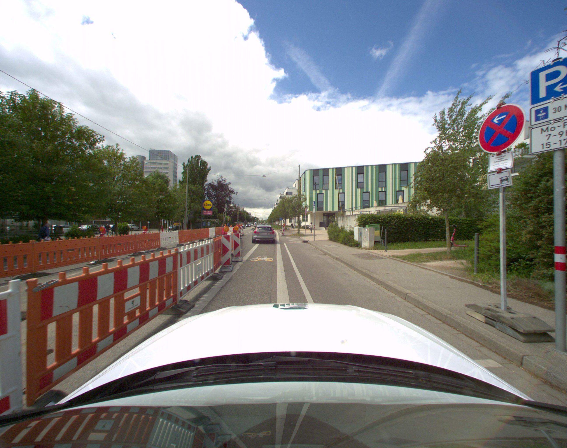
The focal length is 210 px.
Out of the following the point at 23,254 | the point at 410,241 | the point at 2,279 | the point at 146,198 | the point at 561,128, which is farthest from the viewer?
the point at 146,198

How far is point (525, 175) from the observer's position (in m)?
4.07

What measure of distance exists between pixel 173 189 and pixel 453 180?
33862mm

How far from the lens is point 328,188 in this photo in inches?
1541

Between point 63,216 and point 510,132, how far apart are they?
22388 millimetres

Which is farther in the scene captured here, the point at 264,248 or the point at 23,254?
the point at 264,248

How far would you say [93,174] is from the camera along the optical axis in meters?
15.1

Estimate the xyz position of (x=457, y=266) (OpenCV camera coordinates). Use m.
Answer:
(5.17, 1.32, 6.48)

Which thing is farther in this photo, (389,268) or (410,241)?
(410,241)

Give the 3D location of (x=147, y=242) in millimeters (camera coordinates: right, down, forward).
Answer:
(-7843, 1113, 11906)

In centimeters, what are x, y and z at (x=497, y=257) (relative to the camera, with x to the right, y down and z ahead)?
(530, 85, 535)

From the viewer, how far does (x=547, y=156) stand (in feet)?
12.2

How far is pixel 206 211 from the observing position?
52.3 metres

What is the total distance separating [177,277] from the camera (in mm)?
3784

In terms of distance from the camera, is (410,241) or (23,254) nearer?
(23,254)

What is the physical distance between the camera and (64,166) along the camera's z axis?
44.2 ft

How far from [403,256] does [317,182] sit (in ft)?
105

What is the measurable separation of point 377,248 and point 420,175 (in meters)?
4.08

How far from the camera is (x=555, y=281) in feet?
12.8

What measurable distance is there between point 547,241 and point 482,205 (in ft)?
4.23

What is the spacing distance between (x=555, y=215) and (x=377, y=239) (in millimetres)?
8850

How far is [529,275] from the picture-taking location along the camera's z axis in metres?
4.31

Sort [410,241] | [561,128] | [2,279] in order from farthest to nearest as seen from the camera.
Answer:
[410,241]
[2,279]
[561,128]
